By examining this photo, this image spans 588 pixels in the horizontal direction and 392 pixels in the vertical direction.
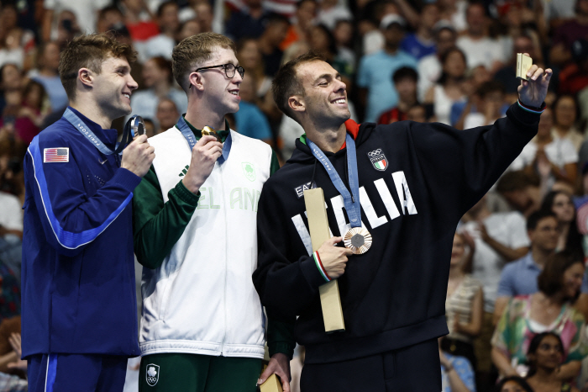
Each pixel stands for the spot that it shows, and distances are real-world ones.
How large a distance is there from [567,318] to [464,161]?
5177 millimetres

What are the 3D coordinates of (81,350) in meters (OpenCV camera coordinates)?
(-0.98, 0.71, 6.67)

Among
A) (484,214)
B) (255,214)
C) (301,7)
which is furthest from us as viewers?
(301,7)

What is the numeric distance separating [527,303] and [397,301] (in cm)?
568

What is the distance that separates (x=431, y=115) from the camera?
696 inches

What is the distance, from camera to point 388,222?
7367 millimetres

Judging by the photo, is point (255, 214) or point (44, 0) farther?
point (44, 0)

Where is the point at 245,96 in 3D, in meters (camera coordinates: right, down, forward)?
(-0.58, -1.19, 17.34)

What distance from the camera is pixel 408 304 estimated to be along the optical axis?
716cm

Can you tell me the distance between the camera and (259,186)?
7918mm

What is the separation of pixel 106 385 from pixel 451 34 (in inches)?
540

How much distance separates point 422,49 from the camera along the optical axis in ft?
67.5

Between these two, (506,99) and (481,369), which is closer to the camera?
(481,369)

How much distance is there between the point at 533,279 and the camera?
1317 cm

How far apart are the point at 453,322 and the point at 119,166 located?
5.74m

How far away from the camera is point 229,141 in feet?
26.4

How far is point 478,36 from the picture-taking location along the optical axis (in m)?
20.4

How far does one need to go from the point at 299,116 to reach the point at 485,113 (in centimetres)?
931

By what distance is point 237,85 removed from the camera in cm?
813

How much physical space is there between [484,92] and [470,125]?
44 centimetres

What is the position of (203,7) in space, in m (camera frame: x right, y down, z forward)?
(-1.24, -2.59, 19.95)

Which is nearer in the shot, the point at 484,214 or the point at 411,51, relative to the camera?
the point at 484,214

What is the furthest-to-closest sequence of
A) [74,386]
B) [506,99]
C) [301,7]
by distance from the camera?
1. [301,7]
2. [506,99]
3. [74,386]
